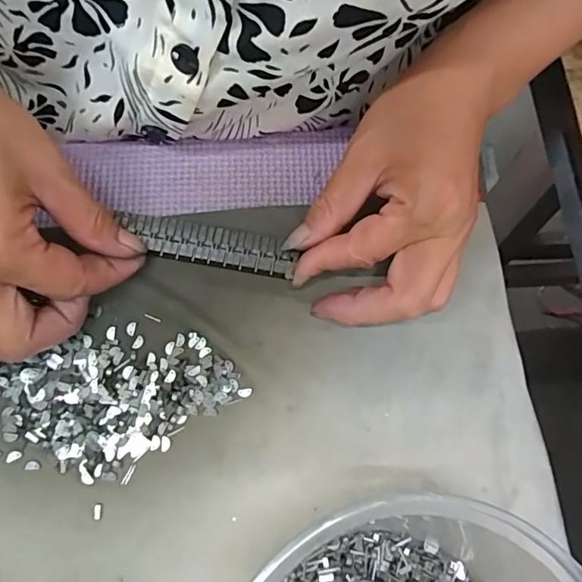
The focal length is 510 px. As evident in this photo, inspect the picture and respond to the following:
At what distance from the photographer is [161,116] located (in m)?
0.243

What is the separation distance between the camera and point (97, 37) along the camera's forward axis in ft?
0.748

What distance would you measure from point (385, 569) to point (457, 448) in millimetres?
64

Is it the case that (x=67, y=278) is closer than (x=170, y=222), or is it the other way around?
(x=67, y=278)

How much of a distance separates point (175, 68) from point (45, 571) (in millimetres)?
220

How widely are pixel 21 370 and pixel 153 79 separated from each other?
146 millimetres

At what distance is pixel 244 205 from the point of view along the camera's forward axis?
278 mm

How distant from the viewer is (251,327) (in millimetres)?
255

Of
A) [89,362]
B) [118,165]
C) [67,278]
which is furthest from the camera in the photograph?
[118,165]

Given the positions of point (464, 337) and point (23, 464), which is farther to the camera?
point (464, 337)

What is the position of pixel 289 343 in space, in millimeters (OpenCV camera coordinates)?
(-1, 26, 255)

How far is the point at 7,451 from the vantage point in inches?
9.00

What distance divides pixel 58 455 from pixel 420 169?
0.659ft

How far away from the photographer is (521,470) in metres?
0.248

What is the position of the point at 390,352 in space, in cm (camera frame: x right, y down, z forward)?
(5.0, 3.1, 25.5)

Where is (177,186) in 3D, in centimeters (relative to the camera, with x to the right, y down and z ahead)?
(-6.2, -5.7, 27.8)

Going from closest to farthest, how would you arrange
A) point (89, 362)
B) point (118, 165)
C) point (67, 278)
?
1. point (67, 278)
2. point (89, 362)
3. point (118, 165)

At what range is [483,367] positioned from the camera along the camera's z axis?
260 millimetres

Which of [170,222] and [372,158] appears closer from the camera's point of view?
[372,158]

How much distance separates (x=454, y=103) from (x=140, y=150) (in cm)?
16.5

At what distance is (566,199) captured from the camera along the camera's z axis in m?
0.324

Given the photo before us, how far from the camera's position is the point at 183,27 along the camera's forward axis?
0.205 m

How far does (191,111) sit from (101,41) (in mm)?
49
